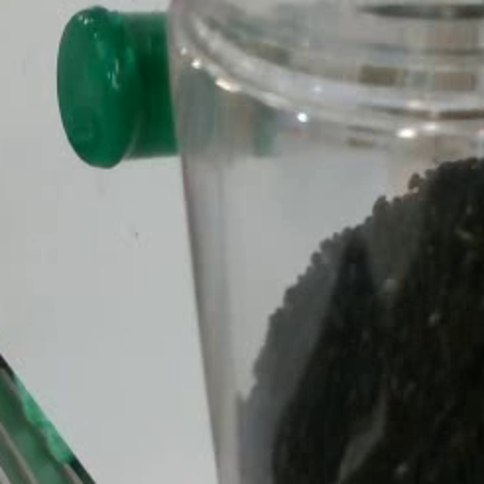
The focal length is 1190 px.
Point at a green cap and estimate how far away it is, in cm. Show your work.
Pixel: (115, 87)
Edge pixels: (107, 9), (119, 162)
Size in the image = √((119 - 107)² + (162 - 9)²) = 153 px
Real size ≈ 3.4 cm
Distance = focal length × real size / size in the image = 1190 × 3.4 / 153 = 26.4 cm
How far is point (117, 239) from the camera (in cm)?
55.0
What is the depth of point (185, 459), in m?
0.527
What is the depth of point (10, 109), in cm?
65.1
